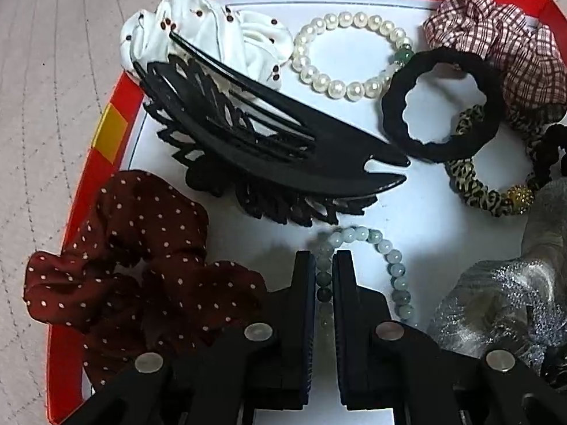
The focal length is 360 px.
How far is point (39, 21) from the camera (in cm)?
25.1
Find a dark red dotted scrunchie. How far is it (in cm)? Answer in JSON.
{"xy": [181, 303], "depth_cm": 10.3}
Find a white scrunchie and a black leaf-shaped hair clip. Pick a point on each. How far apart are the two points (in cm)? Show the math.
White scrunchie: pixel (251, 43), depth ≈ 15.4 cm
Black leaf-shaped hair clip: pixel (293, 162), depth ≈ 12.6 cm
Difference across the image ≈ 6.0 cm
Depth difference = 15.4 − 12.6 = 2.8 cm
Straight-line distance = √(difference across the image² + depth difference²) = √(6.0² + 2.8²) = 6.6 cm
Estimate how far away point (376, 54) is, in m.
0.192
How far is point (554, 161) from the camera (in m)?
0.149
